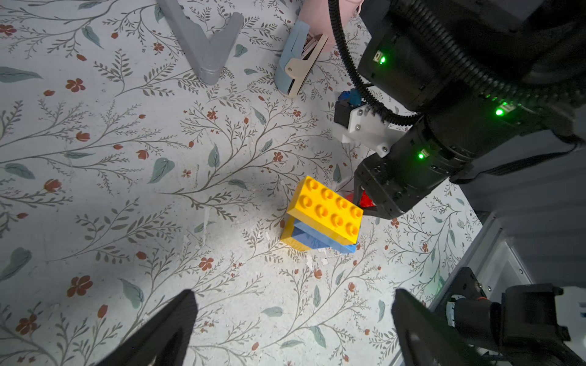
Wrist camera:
### how far is the yellow toy block located at (318,206) off the gripper centerline, left or right? Report lengths in cm.
Right by 2.2 cm.

### How far apart are the fingertips and the blue block located at (312,230)? Report lengths in cm.
10.1 cm.

### If the end effector travels 5 cm straight along where it's pointed, does it stop short of the yellow toy block located at (318,206)? Reply YES or NO.
YES.

